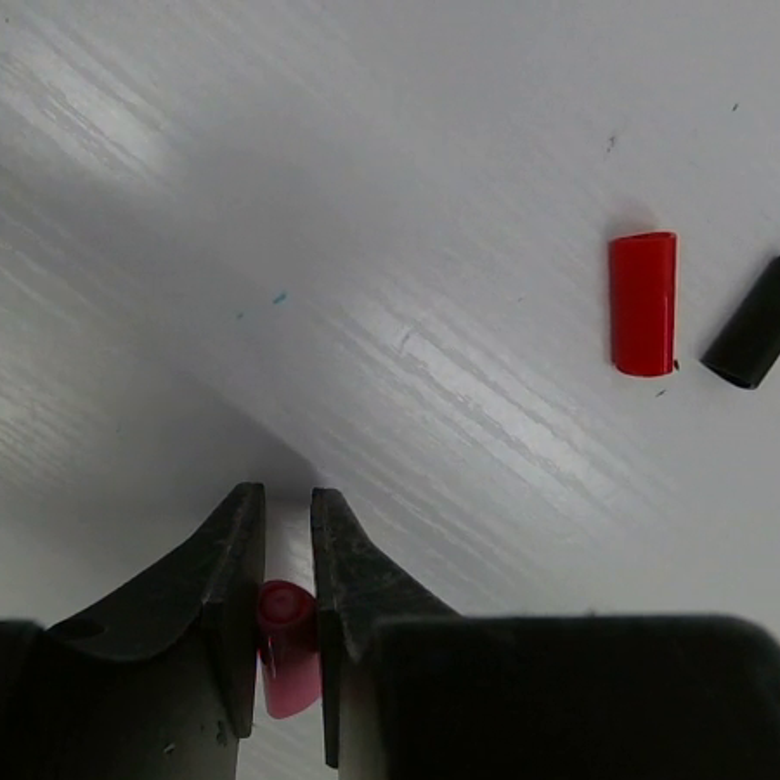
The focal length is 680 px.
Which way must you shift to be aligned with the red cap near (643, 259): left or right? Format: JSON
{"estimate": "right"}
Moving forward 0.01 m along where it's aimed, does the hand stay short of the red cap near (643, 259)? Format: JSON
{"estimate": true}
